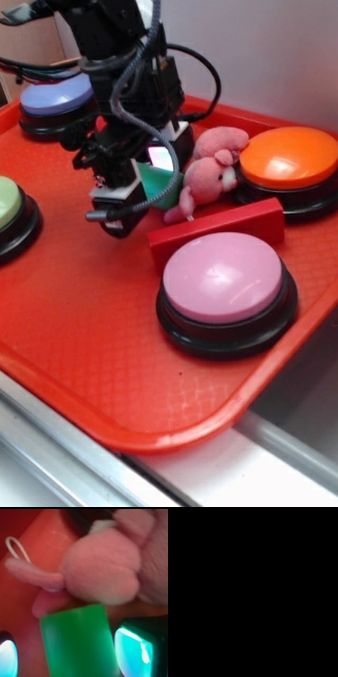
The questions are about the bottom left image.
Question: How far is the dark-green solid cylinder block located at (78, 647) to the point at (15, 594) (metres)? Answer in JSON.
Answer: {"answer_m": 0.046}

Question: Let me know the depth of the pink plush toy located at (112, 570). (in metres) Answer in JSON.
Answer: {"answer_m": 0.052}

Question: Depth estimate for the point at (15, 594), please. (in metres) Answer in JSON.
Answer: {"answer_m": 0.071}

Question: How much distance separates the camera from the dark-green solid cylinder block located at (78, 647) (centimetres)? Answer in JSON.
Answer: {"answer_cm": 5.3}

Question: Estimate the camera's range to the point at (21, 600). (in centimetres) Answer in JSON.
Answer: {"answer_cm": 7.1}

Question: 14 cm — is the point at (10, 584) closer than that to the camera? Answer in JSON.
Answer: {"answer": true}

